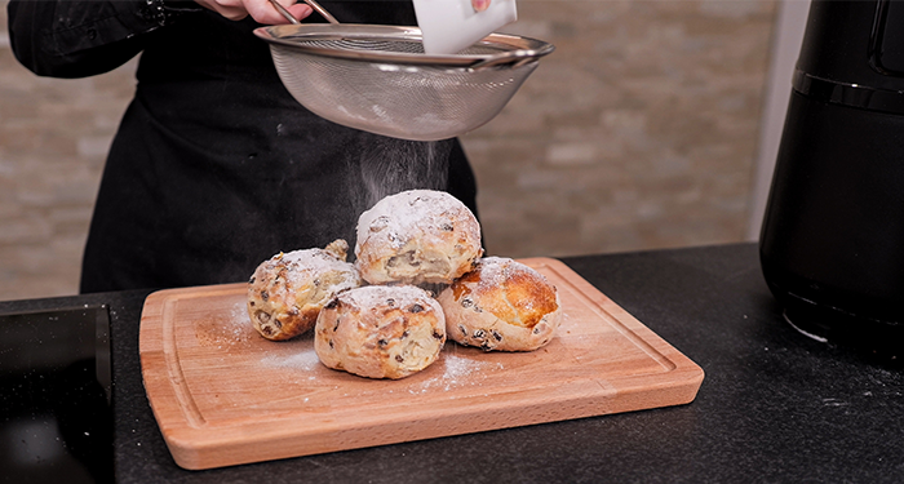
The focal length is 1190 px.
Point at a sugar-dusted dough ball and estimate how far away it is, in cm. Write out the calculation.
Position in the image: (417, 239)
Edges: (355, 247), (479, 231)
Span in pixels = √((479 − 355)² + (247 − 231)²) = 125 px
Physical span ≈ 9.1 cm
Depth = focal length × physical span / span in pixels = 1190 × 9.1 / 125 = 86.6 cm
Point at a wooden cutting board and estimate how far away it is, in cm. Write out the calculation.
Position in the image: (345, 409)
Edges: (147, 390), (701, 371)
Span in pixels = √((701 − 147)² + (390 − 371)²) = 554 px
Physical span ≈ 37.9 cm
Depth = focal length × physical span / span in pixels = 1190 × 37.9 / 554 = 81.4 cm
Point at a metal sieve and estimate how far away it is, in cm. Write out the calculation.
Position in the image: (399, 78)
Edges: (275, 65), (518, 85)
Span in pixels = √((518 − 275)² + (85 − 65)²) = 244 px
Physical span ≈ 17.4 cm
Depth = focal length × physical span / span in pixels = 1190 × 17.4 / 244 = 84.9 cm
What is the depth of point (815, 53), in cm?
89.0
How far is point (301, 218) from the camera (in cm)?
111.7
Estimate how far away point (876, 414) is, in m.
0.82
